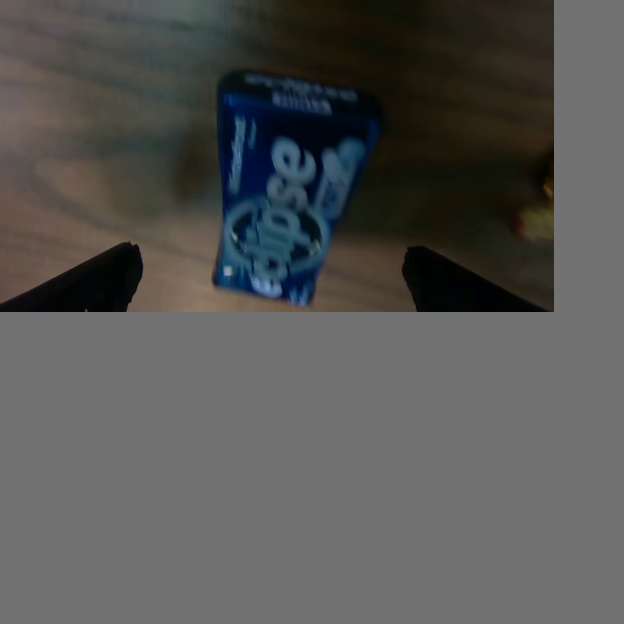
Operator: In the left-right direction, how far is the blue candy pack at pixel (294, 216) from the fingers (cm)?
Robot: 0.6 right
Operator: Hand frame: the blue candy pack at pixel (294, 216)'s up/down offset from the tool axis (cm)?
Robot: 1.8 up
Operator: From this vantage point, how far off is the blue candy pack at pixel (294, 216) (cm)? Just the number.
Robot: 8.6
